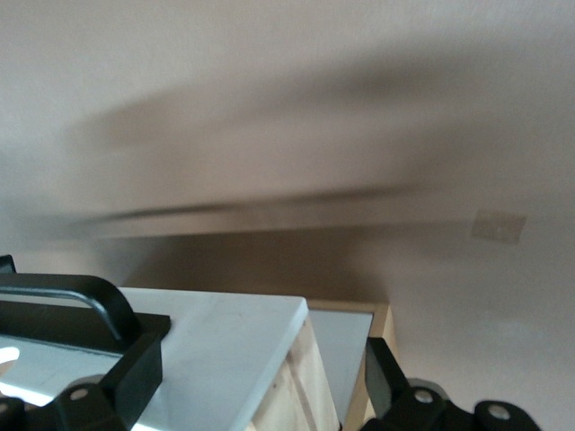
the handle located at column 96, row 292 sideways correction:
7.8 centimetres to the left
